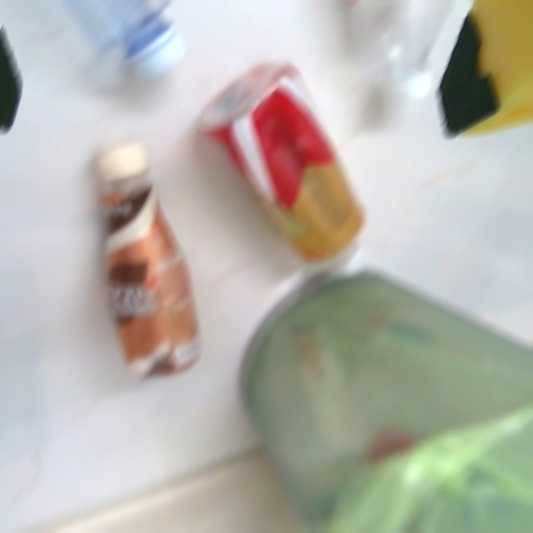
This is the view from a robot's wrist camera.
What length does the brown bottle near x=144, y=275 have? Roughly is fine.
Approx. 0.16 meters
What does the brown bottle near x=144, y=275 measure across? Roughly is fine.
Approx. 0.05 meters
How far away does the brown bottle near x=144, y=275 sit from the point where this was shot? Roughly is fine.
Approx. 0.29 meters
